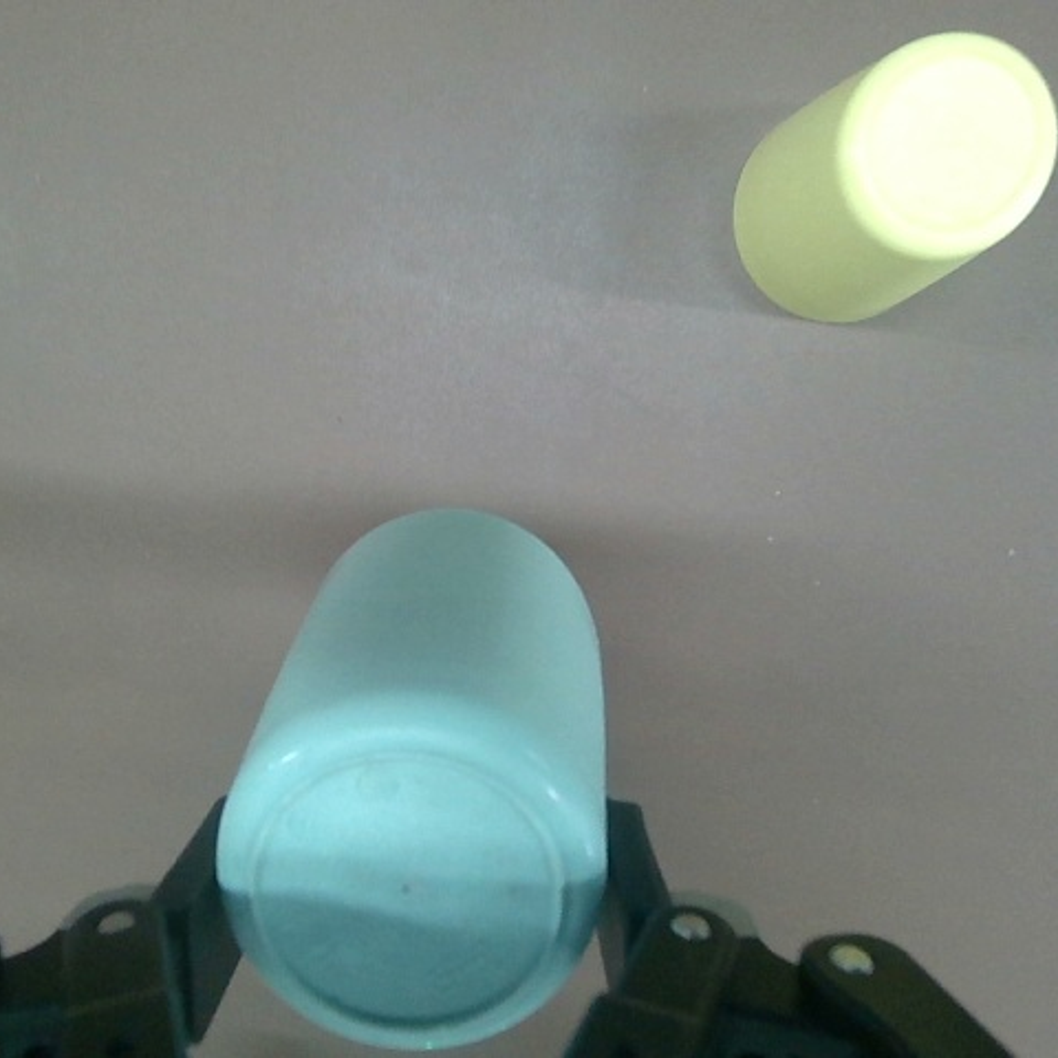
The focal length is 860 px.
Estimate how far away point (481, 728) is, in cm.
11.3
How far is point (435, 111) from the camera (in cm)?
30.0
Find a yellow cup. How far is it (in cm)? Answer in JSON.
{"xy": [918, 159], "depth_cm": 21.9}
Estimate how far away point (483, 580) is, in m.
0.159
